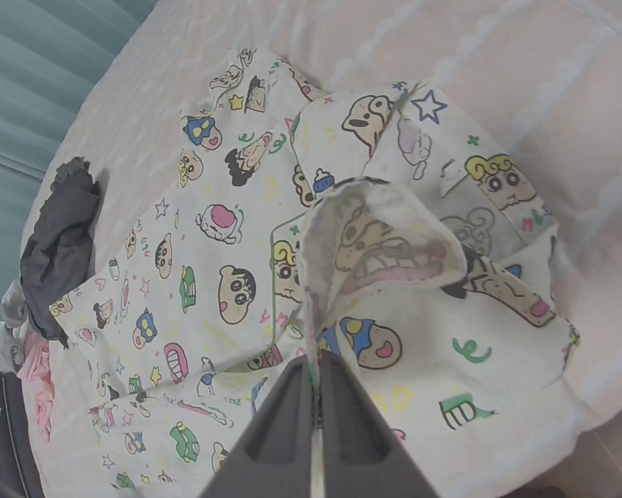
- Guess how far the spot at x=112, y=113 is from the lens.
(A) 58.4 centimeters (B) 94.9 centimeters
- (A)
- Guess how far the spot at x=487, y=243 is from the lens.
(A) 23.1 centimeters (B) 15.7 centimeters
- (B)
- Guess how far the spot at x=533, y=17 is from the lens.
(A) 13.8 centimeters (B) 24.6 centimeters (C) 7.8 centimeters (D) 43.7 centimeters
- (A)
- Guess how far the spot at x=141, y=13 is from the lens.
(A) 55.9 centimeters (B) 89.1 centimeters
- (B)
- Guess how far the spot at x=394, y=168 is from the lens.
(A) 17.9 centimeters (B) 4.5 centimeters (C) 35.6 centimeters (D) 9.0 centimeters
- (A)
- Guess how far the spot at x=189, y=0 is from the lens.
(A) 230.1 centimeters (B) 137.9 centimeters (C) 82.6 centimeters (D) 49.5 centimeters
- (D)
